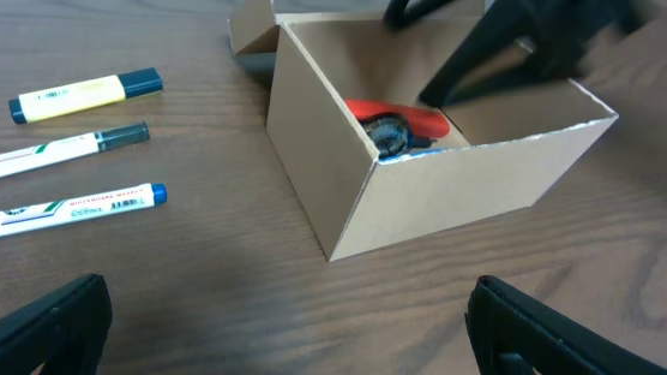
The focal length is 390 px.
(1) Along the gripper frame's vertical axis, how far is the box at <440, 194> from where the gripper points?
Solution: down 5.0 cm
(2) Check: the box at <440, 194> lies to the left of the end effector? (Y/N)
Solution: N
